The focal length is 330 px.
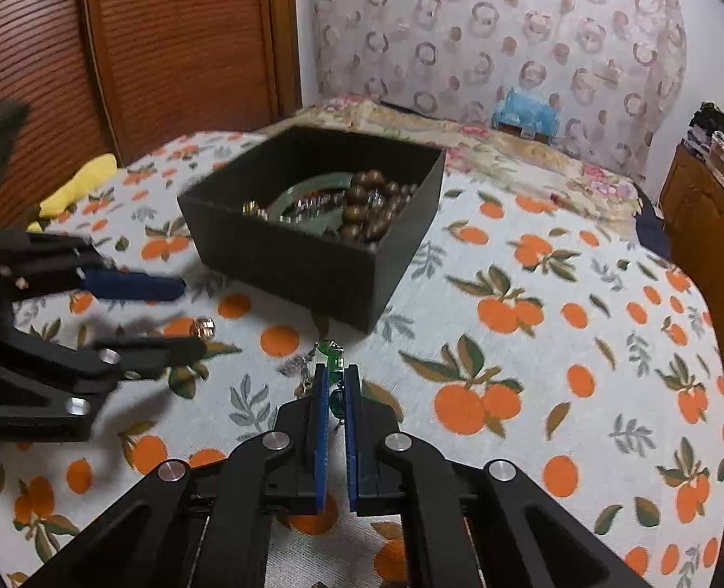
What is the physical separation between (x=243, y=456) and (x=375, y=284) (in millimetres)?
97

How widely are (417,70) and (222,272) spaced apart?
2.040 metres

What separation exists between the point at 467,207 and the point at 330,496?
0.233 m

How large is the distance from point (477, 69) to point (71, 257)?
2071mm

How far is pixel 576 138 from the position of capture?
1.490 m

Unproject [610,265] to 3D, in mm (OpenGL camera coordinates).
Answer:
(206, 23, -219)

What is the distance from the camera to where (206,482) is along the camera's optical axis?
0.215ft

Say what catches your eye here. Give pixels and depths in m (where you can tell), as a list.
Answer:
- bed [501, 140]: 1.124 m
- yellow cloth [78, 186]: 0.462 m
- black box [284, 253]: 0.160 m
- small gold flower ring [203, 328]

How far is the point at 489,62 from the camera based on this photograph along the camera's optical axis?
1466mm

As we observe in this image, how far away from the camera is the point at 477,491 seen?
6.8cm

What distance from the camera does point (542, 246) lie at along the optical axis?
230 millimetres

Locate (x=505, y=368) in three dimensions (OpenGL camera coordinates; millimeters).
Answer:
(76, -39, -162)

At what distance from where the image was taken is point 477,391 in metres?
0.153

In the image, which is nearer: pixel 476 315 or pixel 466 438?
pixel 466 438

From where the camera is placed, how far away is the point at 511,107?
155.8cm

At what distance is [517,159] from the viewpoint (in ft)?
3.417

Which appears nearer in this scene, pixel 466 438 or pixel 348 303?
pixel 466 438

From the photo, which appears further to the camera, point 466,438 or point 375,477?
point 466,438
